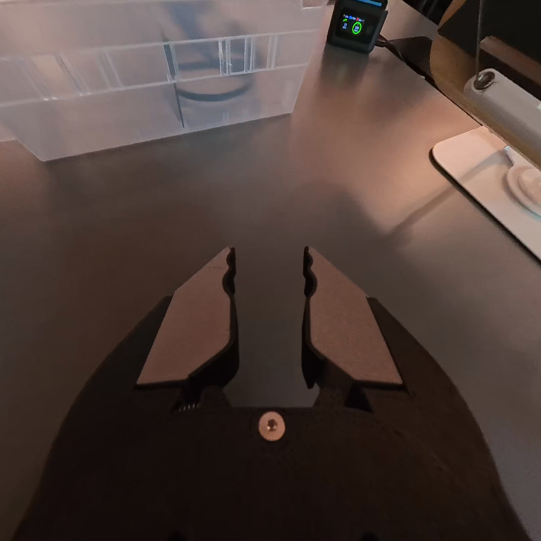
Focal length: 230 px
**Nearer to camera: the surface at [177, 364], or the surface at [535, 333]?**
the surface at [177, 364]

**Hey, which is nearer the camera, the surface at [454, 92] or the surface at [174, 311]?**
the surface at [174, 311]

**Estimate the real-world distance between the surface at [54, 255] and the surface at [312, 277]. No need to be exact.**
20 cm

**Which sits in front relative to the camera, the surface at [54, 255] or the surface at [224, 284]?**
the surface at [224, 284]

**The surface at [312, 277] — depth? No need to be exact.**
11 cm

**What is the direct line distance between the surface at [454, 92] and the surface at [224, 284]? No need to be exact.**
26 cm

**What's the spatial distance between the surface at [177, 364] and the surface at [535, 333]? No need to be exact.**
28 cm

